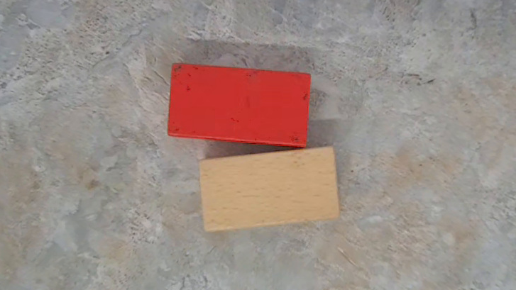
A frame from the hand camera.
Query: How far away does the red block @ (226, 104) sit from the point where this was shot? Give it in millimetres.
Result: 208 mm
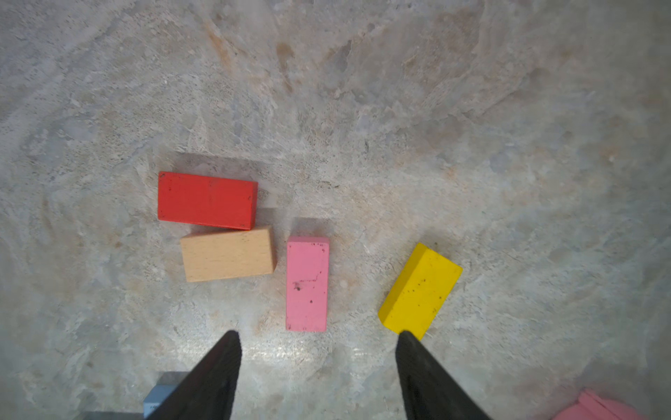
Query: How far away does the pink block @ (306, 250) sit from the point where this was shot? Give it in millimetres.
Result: 160 mm
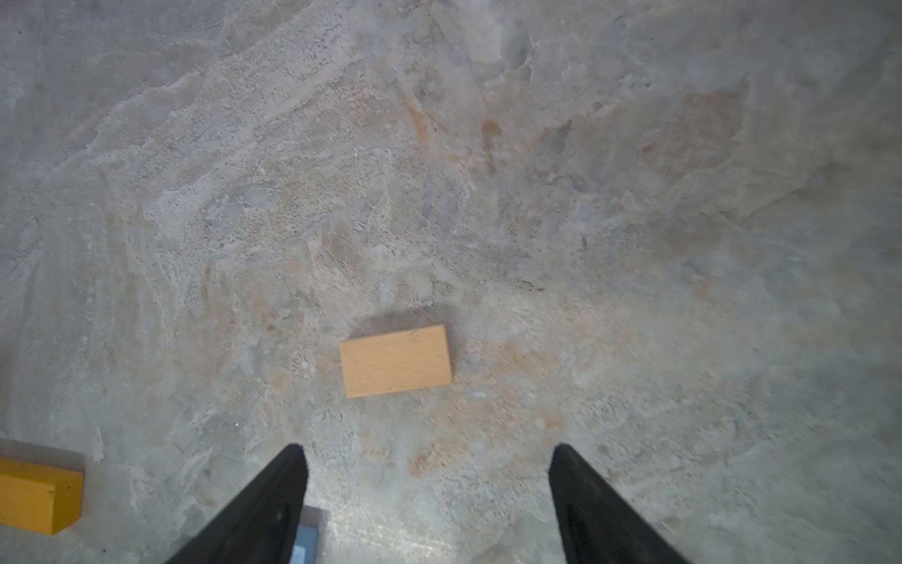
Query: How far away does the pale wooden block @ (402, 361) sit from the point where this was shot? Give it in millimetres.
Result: 170 mm
